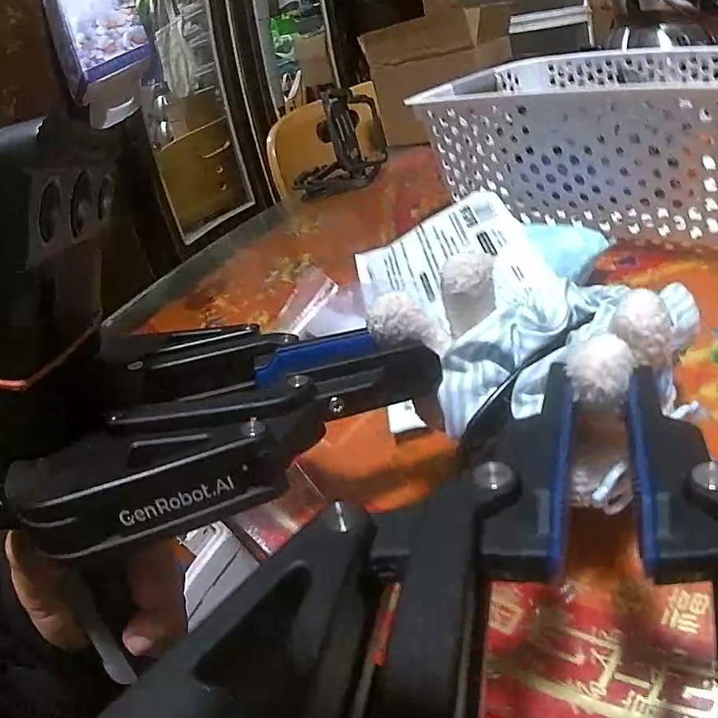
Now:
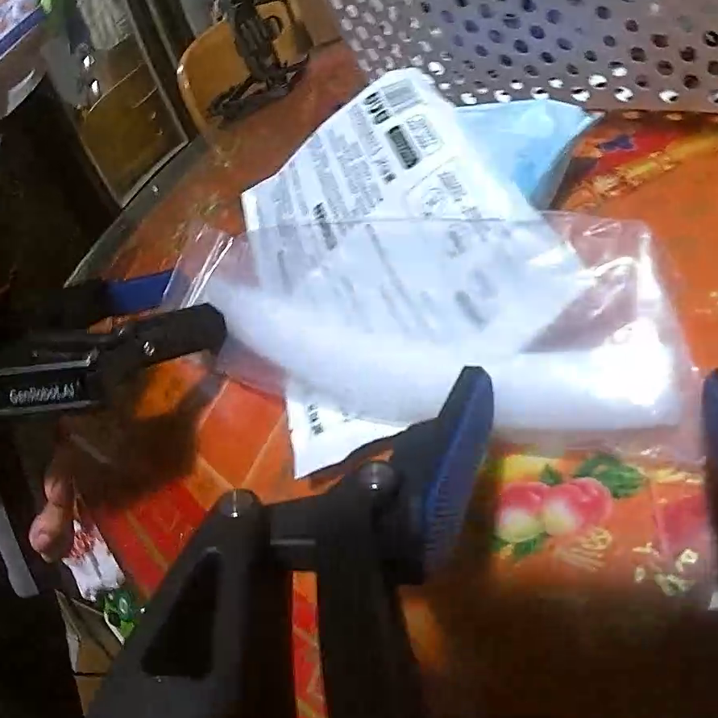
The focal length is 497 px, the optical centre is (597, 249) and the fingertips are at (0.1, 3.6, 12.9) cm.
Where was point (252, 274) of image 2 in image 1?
[365, 311]
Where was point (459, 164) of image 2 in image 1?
[522, 262]
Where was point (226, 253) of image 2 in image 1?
[334, 293]
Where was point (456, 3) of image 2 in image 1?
[526, 151]
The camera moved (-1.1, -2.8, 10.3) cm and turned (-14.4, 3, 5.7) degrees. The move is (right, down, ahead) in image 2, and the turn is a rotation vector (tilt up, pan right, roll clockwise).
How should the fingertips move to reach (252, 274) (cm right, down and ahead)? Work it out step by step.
In image 1: (365, 311)
Lens distortion: too large to triangulate
Depth ≈ 18.0 cm
Right of the camera ≈ -15.2 cm
Down from the camera ≈ 1.1 cm
Offset = (right, down, depth) − fingertips = (-15.2, 1.1, 18.0) − (0.1, 3.6, 12.9) = (-15.3, -2.5, 5.1) cm
Between the fingers? no
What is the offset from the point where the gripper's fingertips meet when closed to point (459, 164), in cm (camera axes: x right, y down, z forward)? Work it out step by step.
In image 1: (522, 262)
Lens distortion: too large to triangulate
Depth ≈ 16.7 cm
Right of the camera ≈ -4.8 cm
Down from the camera ≈ -3.0 cm
Offset = (right, down, depth) − fingertips = (-4.8, -3.0, 16.7) − (0.1, 3.6, 12.9) = (-4.9, -6.6, 3.8) cm
Between the fingers? no
